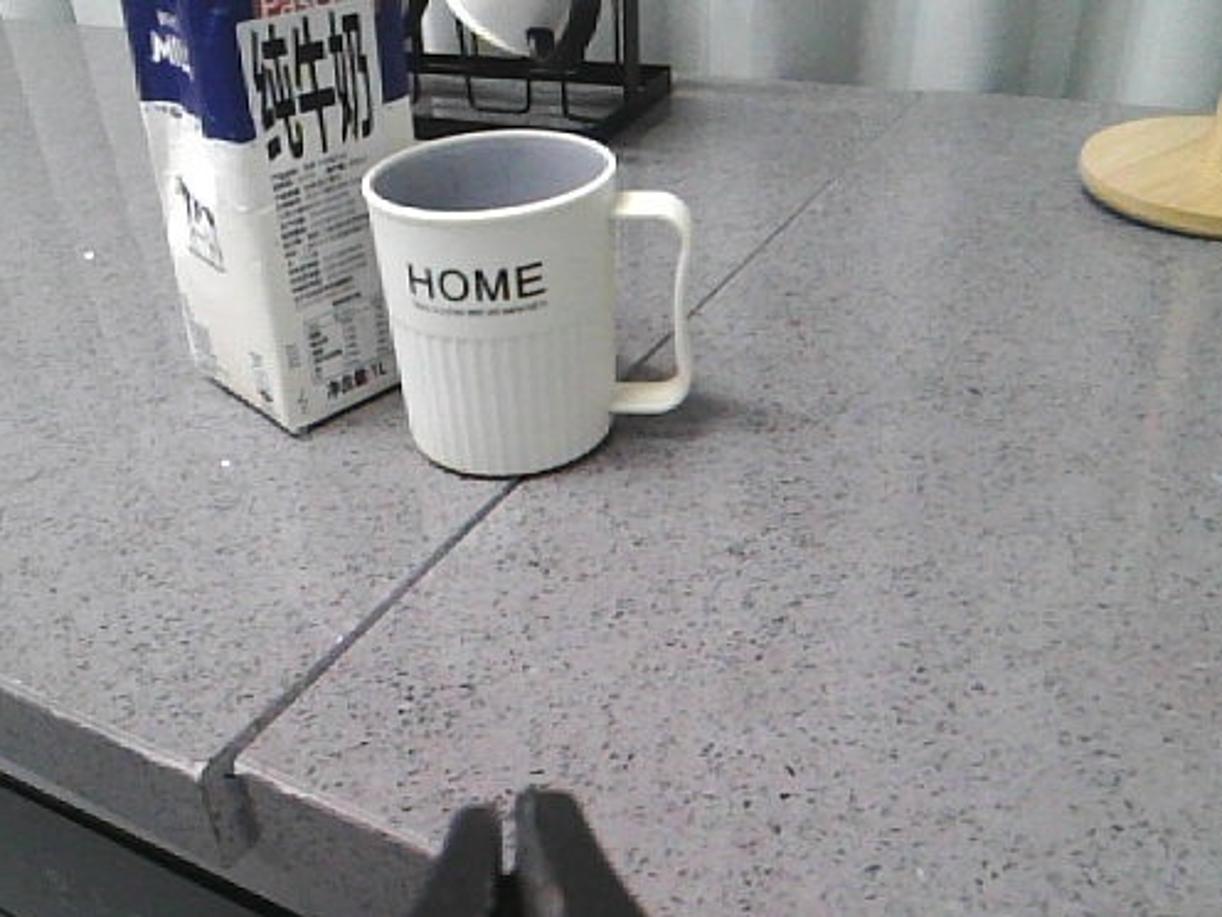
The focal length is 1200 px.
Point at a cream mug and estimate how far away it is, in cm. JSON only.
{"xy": [496, 235], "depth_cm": 34.7}
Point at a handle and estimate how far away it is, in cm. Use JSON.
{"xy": [639, 203], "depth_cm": 37.1}
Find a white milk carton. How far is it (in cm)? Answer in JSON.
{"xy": [272, 99], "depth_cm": 38.7}
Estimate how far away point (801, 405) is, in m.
0.428
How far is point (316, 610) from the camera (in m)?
0.355
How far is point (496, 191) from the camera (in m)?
0.409
